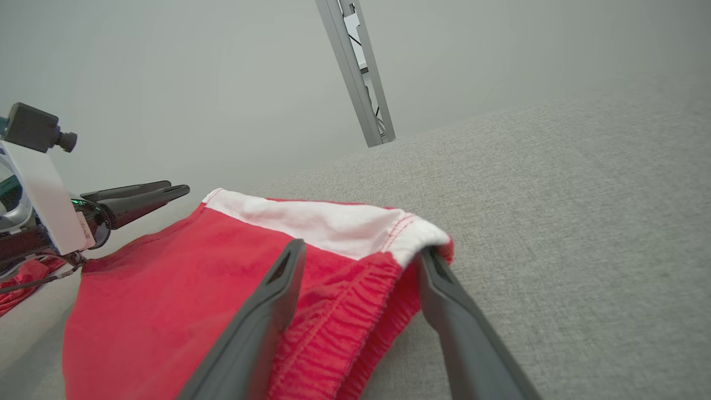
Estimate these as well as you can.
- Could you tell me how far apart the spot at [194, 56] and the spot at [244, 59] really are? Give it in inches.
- 4.0 in
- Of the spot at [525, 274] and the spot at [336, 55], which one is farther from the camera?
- the spot at [336, 55]
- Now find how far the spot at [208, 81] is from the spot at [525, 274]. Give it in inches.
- 25.2 in
